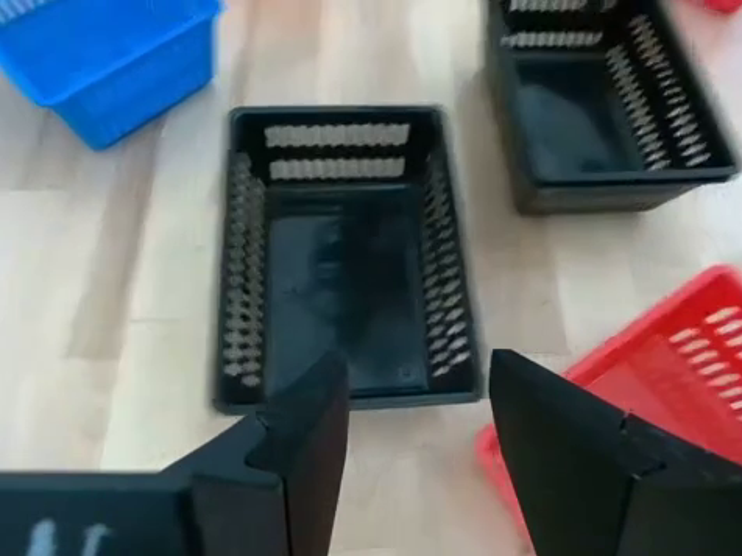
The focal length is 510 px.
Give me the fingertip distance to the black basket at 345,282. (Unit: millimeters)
Around 168 mm, I'd say.
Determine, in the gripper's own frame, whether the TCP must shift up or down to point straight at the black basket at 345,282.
Move the gripper down.
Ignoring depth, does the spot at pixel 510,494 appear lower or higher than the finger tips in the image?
In the image, the spot at pixel 510,494 appears lower than the finger tips.
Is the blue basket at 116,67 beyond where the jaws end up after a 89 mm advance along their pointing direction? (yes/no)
Yes.
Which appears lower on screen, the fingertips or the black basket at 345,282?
In the picture, the fingertips appear lower than the black basket at 345,282.
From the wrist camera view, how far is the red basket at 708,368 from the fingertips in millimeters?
Approximately 218 mm.
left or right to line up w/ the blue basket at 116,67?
My answer: left.
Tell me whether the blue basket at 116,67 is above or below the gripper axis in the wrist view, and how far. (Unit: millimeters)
It's 69 mm up.
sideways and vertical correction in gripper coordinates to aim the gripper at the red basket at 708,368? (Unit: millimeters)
It's 160 mm right and 74 mm down.
